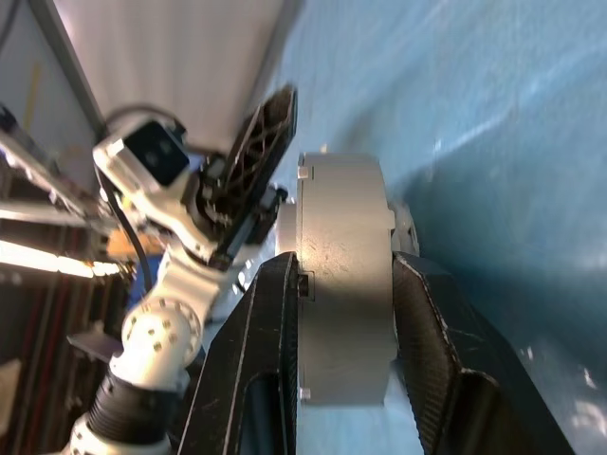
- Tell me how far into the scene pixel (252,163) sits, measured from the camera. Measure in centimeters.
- 20.2 cm.
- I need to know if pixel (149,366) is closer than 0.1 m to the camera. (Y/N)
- N.
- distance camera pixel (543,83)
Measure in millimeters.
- 112 mm.
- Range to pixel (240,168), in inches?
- 8.0 in.
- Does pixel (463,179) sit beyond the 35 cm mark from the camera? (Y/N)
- N.
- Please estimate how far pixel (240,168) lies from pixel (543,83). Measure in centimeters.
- 14.1 cm.
